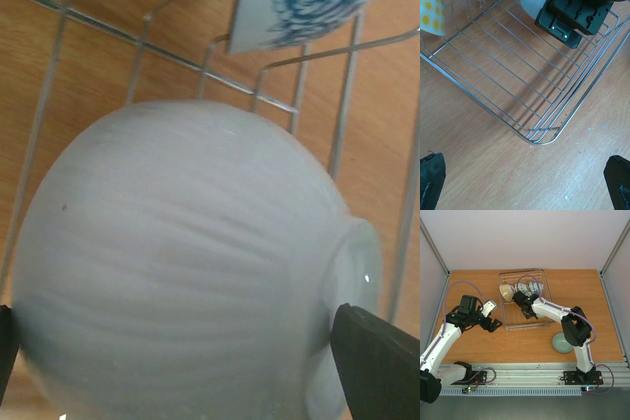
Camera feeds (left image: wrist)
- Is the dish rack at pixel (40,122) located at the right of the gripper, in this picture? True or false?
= false
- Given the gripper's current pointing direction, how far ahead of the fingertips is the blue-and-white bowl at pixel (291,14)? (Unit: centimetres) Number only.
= 3.9
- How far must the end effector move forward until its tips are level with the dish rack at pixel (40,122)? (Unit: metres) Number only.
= 0.074
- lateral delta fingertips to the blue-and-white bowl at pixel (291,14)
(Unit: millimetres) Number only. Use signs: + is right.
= 32
